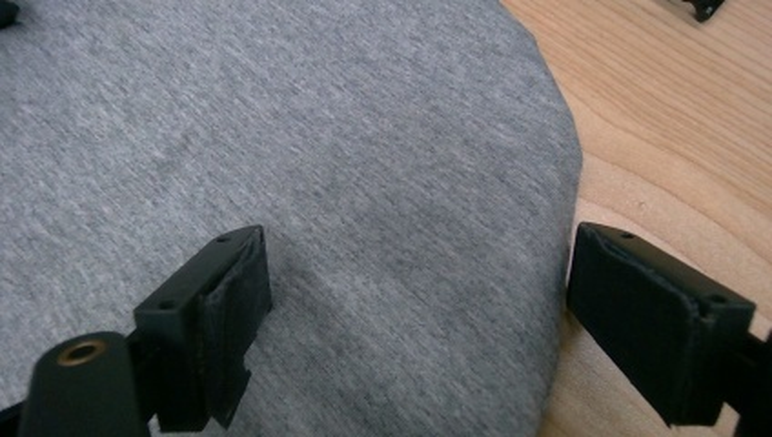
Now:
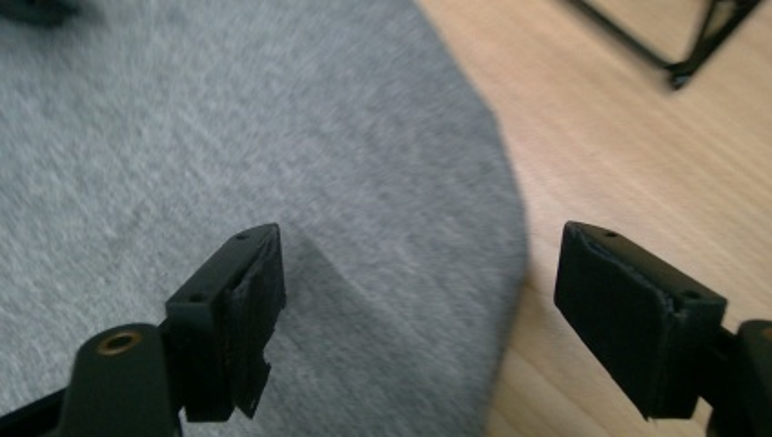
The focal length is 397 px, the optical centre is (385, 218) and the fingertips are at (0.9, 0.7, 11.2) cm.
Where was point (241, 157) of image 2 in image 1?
[290, 83]
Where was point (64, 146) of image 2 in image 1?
[112, 81]
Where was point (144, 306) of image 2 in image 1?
[194, 221]
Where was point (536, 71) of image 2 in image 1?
[570, 10]
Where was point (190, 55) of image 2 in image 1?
out of view
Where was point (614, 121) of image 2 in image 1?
[649, 49]
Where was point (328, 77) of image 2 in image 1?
[372, 11]
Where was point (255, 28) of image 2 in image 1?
out of view
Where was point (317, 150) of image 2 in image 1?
[366, 74]
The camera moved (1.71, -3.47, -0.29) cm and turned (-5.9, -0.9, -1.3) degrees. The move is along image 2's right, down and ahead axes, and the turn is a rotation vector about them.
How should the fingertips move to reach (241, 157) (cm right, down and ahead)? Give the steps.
Same point in image 1: (290, 83)
Lens distortion: small
With the camera's turn undone = (290, 83) rotated by (5.9, 0.9, 1.3) degrees = (296, 34)
Parallax in y = 34 - 157 = -123 px
Pixels from centre = 34 - 218 = -184 px
Depth = (focal length * move down - pixels from centre * move ahead) / parallax = (397 * (-3.47) - (-184) * (-0.29)) / (-123) = (-1377.59 - 53.36) / (-123) = -1430.95 / (-123) = 11.6 cm
Right of the camera = (x - centre x) * depth / focal length = (241 - 385) * 11.6 / 397 = -4.2 cm
Down from the camera = (y - centre y) * depth / focal length = (157 - 218) * 11.6 / 397 = -1.8 cm
Offset = (right, down, depth) - fingertips = (-4.2, -1.8, 11.6) - (0.9, 0.7, 11.2) = (-5.1, -2.5, 0.4) cm
Between the fingers? no
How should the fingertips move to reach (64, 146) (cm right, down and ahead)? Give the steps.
Same point in image 1: (112, 81)
Lens distortion: small
With the camera's turn undone = (112, 81) rotated by (5.9, 0.9, 1.3) degrees = (113, 29)
Parallax in y = 29 - 146 = -117 px
Pixels from centre = 29 - 218 = -189 px
Depth = (focal length * move down - pixels from centre * move ahead) / parallax = (397 * (-3.47) - (-189) * (-0.29)) / (-117) = (-1377.59 - 54.81) / (-117) = -1432.4 / (-117) = 12.2 cm
Right of the camera = (x - centre x) * depth / focal length = (64 - 385) * 12.2 / 397 = -9.9 cm
Down from the camera = (y - centre y) * depth / focal length = (146 - 218) * 12.2 / 397 = -2.2 cm
Offset = (right, down, depth) - fingertips = (-9.9, -2.2, 12.2) - (0.9, 0.7, 11.2) = (-10.8, -2.9, 1.0) cm
Between the fingers? no
